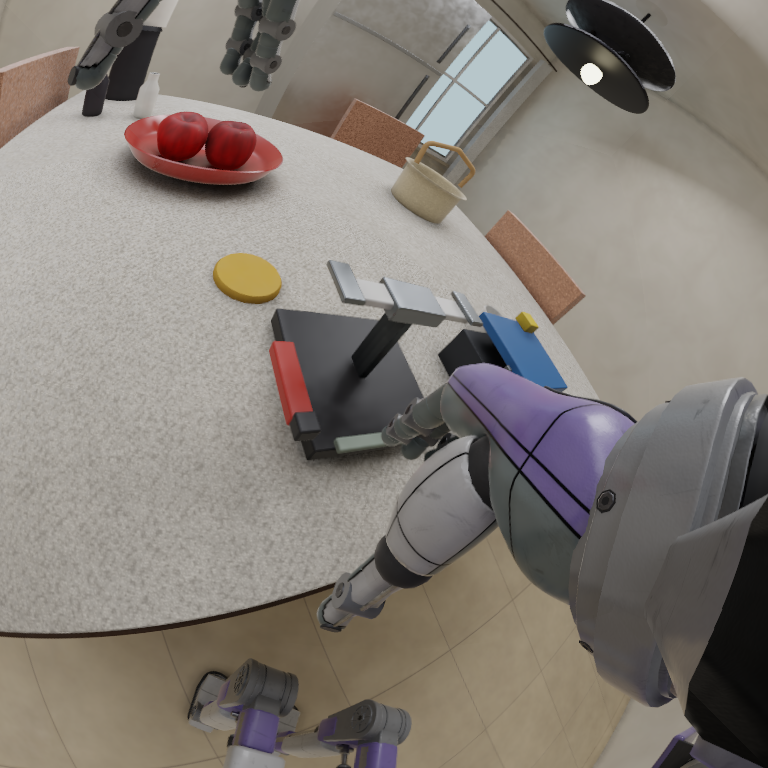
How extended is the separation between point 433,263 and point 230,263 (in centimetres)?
48.6

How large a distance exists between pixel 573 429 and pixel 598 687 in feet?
7.458

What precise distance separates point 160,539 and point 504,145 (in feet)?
13.080

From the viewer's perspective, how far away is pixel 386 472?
33.5 cm

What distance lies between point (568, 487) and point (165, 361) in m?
0.319

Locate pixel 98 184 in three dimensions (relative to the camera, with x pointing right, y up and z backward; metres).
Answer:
(-0.436, 0.304, -0.318)

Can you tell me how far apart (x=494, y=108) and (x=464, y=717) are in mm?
4654

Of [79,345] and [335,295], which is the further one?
[335,295]

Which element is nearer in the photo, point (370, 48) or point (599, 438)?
point (599, 438)

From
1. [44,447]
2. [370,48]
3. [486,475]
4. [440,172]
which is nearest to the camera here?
[486,475]

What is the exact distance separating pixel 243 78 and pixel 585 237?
2993mm

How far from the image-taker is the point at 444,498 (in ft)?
0.281

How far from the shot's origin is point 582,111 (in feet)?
6.743

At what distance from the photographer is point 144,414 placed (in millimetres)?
230

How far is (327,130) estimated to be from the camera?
1.617m

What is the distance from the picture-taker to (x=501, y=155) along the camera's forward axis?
2.849 meters

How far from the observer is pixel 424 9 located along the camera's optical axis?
1018mm

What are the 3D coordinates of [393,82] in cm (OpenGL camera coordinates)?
(5.6, 178.7, -143.7)

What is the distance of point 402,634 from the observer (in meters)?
0.888

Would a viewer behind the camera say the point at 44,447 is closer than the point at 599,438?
No

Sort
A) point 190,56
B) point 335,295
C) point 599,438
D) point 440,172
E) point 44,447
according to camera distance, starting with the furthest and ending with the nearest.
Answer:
1. point 440,172
2. point 190,56
3. point 335,295
4. point 44,447
5. point 599,438

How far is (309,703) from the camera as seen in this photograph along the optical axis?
61.9 centimetres

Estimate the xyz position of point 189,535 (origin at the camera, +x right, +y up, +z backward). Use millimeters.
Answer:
(-143, -111, -202)
